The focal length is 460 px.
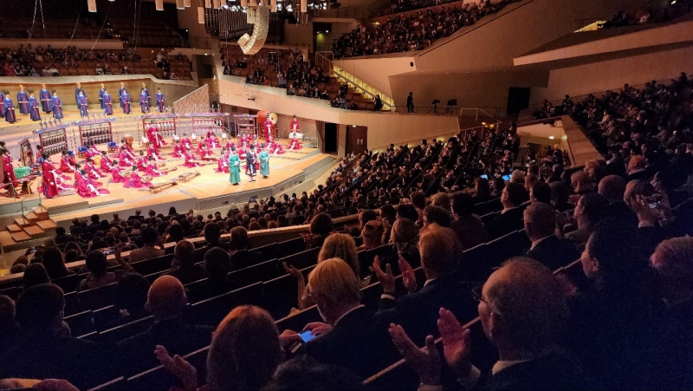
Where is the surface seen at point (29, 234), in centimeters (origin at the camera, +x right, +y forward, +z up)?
(-779, 1127, -96)

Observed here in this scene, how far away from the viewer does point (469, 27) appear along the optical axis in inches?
649

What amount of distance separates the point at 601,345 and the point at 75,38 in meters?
27.4

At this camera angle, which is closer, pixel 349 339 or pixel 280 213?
pixel 349 339

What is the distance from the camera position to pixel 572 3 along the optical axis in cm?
1479

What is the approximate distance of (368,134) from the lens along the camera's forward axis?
2100 centimetres

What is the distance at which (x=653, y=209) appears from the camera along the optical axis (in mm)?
3811

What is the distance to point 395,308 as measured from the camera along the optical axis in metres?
2.48

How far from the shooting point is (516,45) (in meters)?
15.6

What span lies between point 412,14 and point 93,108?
55.8 ft

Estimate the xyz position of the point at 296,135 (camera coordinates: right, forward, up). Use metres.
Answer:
(-2.42, 22.31, 2.90)

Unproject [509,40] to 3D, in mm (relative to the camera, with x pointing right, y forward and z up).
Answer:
(5552, 15617, 5272)

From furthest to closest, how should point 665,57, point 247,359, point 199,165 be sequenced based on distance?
point 199,165 > point 665,57 > point 247,359

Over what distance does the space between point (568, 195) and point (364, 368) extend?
3086mm

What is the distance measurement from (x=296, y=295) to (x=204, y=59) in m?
26.7

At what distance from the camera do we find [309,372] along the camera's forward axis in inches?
63.1

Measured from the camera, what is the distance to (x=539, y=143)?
566 inches

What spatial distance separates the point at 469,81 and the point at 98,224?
16333 millimetres

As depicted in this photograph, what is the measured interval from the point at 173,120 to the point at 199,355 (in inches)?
867

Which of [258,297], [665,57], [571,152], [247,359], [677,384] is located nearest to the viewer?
[247,359]

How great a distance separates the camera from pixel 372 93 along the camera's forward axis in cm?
2203

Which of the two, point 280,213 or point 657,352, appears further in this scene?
point 280,213

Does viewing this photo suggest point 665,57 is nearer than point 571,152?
No
